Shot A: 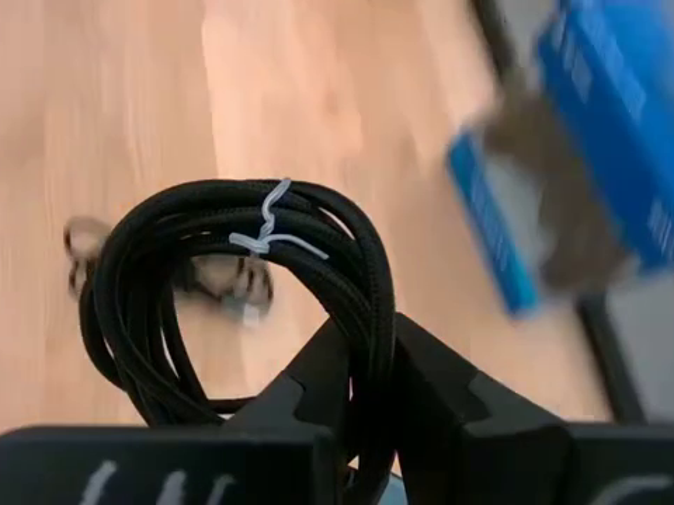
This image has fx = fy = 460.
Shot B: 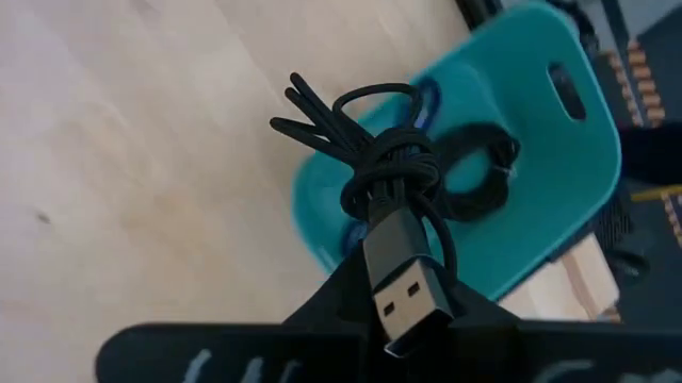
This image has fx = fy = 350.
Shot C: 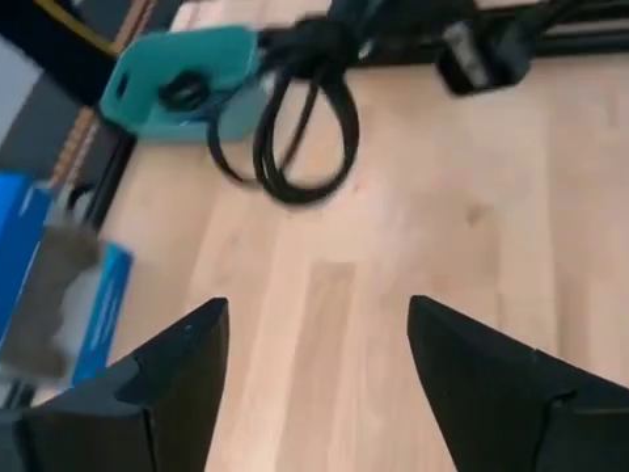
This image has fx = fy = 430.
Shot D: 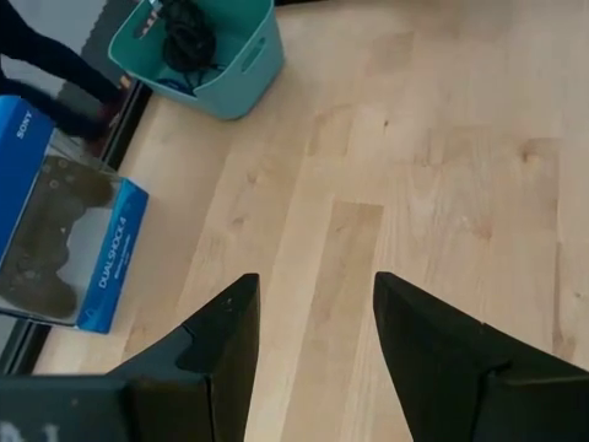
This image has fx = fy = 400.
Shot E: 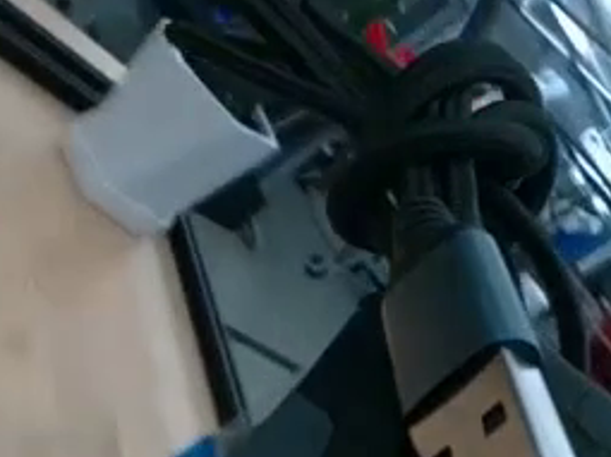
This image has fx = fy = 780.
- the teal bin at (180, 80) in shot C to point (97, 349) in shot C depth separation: 154 millimetres.
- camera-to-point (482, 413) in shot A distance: 62 millimetres.
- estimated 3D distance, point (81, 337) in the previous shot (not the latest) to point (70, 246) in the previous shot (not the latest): 115 millimetres.
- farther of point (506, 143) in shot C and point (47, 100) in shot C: Point (47, 100) in shot C.
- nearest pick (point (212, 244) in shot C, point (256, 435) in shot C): Point (256, 435) in shot C.
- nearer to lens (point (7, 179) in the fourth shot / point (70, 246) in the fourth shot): Point (7, 179) in the fourth shot.
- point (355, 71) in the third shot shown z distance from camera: 573 millimetres.
